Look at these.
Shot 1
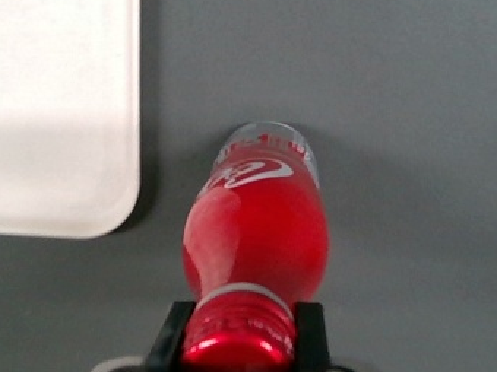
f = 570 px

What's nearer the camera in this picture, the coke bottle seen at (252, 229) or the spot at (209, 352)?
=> spot at (209, 352)
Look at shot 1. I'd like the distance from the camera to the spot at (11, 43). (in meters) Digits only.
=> 0.302
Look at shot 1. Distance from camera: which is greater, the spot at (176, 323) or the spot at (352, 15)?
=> spot at (352, 15)
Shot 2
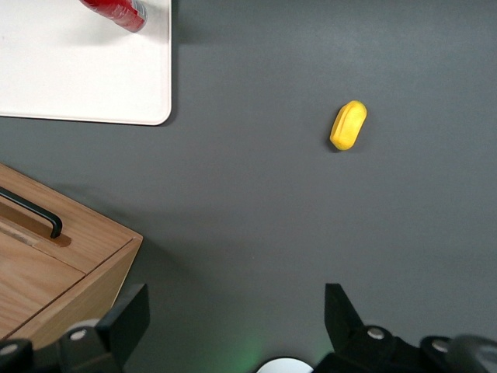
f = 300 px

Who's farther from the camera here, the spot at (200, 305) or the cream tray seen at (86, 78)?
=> spot at (200, 305)
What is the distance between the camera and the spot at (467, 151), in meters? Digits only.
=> 0.519
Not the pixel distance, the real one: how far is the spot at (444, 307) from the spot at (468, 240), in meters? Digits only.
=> 0.145
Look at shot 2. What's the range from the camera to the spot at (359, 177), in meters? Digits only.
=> 0.541
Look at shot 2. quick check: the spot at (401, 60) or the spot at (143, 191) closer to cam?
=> spot at (401, 60)
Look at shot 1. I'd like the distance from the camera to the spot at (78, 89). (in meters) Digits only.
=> 0.307
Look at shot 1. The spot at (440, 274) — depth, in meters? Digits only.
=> 0.330
